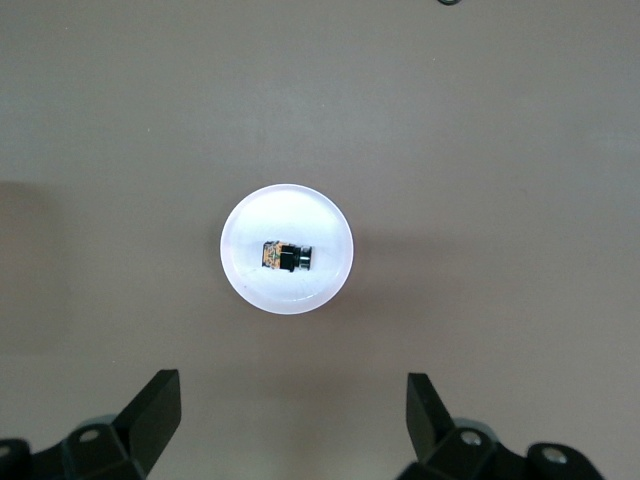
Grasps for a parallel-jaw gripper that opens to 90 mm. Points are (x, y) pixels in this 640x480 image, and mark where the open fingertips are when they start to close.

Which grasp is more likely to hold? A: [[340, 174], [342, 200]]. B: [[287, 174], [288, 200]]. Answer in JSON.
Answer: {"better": "B", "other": "misses"}

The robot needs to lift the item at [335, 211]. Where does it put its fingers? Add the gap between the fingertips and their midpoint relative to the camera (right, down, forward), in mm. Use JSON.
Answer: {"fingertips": [[291, 293], [293, 317]], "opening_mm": 36, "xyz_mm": [-45, 94, 568]}

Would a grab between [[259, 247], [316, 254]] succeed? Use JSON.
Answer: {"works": true}

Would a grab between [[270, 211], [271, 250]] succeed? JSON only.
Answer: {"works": false, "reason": "finger_hits_object"}

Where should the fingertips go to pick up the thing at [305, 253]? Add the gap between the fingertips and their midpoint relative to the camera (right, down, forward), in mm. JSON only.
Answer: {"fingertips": [[285, 273], [289, 235]], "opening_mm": 55, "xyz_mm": [-49, 19, 551]}

